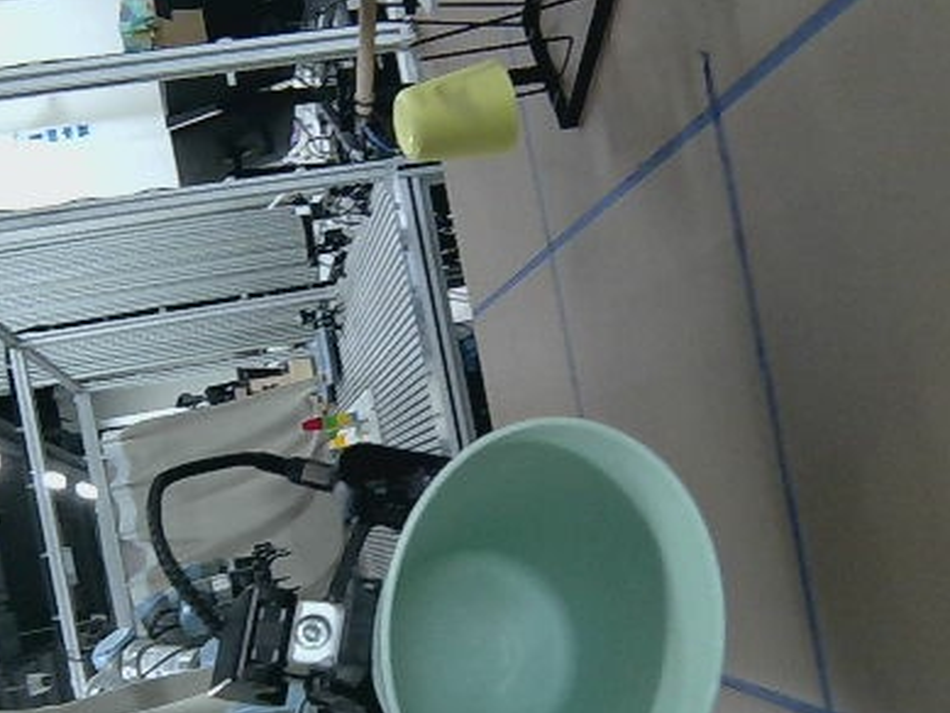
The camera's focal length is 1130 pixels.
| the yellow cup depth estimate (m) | 0.890 |
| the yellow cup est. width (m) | 0.062 |
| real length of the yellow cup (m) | 0.099 |
